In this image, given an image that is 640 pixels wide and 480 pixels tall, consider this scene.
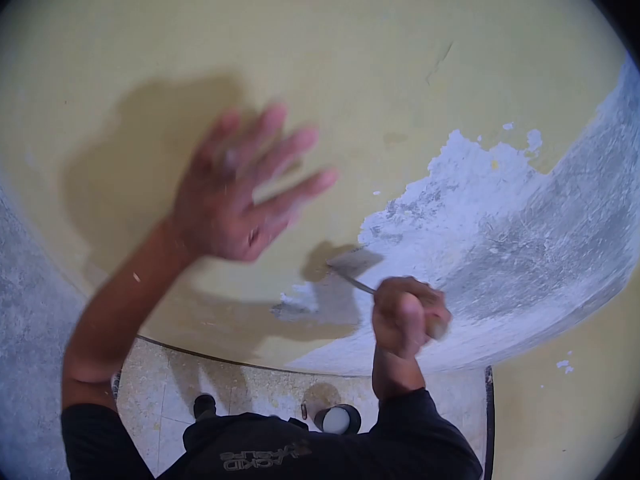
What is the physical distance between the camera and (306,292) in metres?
0.414

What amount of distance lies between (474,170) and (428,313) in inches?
5.68

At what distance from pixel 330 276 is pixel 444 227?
178 mm

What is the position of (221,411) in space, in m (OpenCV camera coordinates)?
(-0.536, 0.973, 1.056)

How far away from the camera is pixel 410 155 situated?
19.8 centimetres

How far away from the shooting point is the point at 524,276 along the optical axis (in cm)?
36.6

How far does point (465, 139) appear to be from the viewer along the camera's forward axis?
0.575 ft

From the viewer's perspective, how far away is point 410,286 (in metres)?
0.219

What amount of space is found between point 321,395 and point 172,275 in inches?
56.89

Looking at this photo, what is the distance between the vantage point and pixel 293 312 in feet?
1.595

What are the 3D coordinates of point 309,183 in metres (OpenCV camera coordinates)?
(-0.007, -0.040, 0.171)

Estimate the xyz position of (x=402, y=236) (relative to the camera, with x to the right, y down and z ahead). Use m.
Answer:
(0.100, -0.004, 0.285)

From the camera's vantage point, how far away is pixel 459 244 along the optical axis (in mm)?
292

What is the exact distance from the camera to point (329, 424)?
3.371ft

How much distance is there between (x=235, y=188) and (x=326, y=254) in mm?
177

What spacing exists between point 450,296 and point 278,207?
1.299ft

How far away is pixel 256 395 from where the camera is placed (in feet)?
3.842

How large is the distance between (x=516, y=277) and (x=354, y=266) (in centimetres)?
35.0
